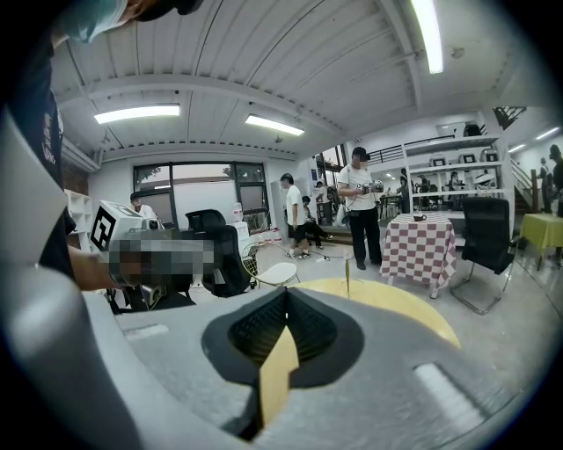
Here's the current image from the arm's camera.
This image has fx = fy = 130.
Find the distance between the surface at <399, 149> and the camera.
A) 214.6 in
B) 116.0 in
A
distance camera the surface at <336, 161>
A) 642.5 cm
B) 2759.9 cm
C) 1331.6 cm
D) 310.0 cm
A
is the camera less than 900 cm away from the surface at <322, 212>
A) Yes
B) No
A
